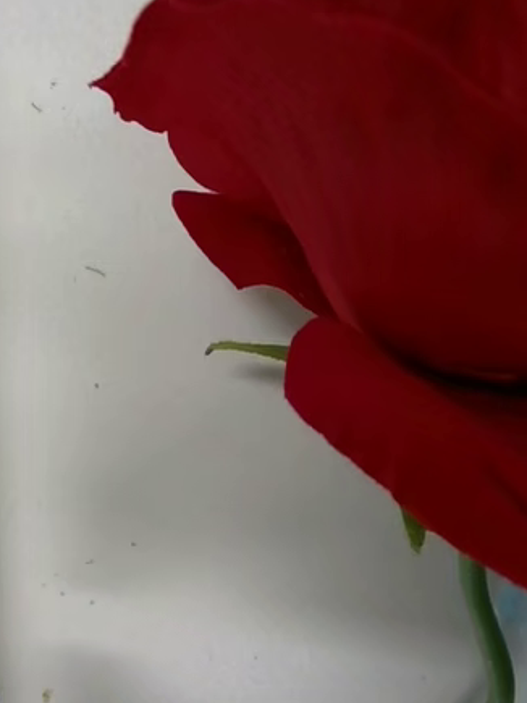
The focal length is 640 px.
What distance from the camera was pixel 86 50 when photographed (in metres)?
0.117

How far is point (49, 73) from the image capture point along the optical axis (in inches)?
4.67

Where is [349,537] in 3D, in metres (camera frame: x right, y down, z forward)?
(0.016, 0.035, 0.117)

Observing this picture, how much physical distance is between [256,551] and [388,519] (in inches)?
1.03

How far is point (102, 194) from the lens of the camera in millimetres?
119

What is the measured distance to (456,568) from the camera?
0.113 meters

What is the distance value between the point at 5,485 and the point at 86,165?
65 mm

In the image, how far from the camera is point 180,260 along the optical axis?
0.117 metres

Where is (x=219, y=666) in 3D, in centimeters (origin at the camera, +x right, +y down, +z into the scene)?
(-0.9, 6.3, 12.4)

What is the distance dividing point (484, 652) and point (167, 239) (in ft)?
0.312

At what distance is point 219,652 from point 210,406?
0.164 feet

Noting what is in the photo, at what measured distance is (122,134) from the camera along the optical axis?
11.7 centimetres

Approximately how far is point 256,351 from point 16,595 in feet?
0.240

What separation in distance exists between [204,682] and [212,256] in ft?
0.283

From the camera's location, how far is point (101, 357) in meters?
0.122

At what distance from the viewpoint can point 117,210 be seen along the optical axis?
119mm

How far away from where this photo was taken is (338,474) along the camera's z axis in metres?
0.116

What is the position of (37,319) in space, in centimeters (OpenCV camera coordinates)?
(-4.3, -0.6, 12.4)
